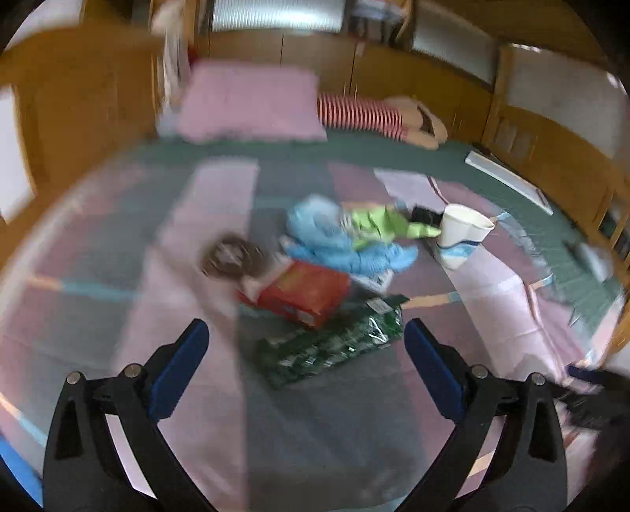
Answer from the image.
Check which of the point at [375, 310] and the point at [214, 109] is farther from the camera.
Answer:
The point at [214, 109].
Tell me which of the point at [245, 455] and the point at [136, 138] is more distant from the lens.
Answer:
The point at [136, 138].
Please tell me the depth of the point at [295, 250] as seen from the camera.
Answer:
0.246 m.
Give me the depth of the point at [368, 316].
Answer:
0.199 m.
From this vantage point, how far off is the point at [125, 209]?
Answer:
0.326 m.
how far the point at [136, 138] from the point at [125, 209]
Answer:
0.499 m.
